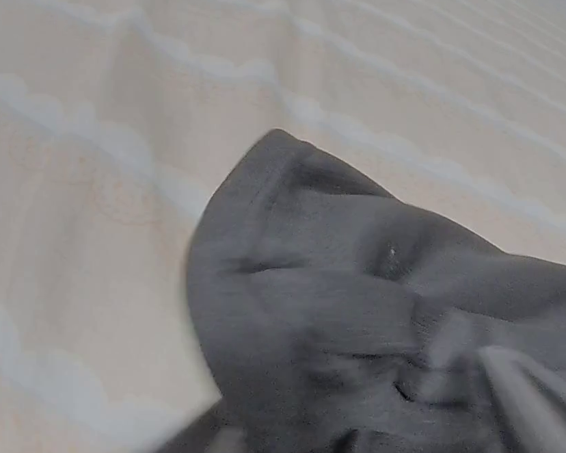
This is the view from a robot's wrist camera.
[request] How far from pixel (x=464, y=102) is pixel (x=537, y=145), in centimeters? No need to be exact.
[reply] The distance is about 6 centimeters.
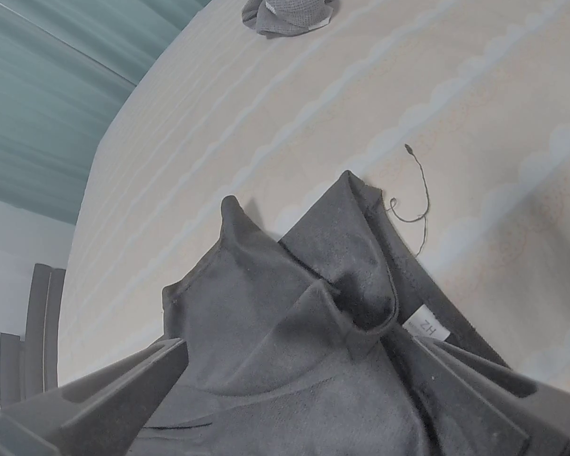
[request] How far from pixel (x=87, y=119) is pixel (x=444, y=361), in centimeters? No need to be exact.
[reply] The distance is about 196 centimeters.
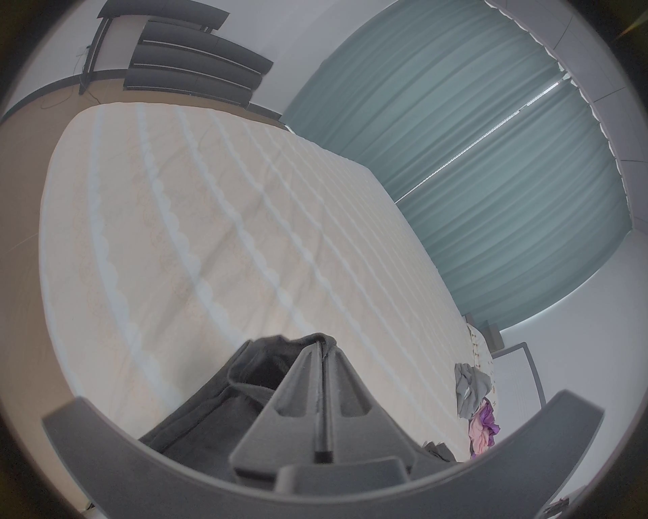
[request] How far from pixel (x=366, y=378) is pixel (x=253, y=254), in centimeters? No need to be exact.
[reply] The distance is about 24 centimeters.
